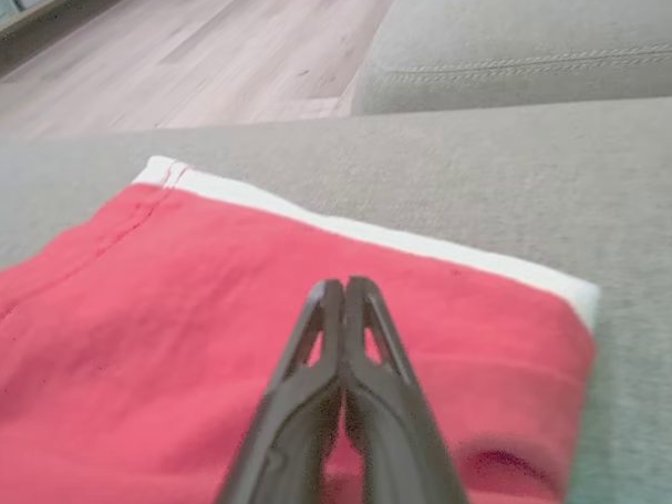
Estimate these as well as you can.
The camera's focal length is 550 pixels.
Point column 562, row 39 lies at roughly 41.1 cm from the camera.
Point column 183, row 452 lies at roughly 10.3 cm from the camera.
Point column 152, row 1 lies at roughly 236.1 cm from the camera.
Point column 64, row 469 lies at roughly 10.3 cm from the camera.
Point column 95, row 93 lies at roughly 163.7 cm from the camera.
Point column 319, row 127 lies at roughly 32.0 cm from the camera.
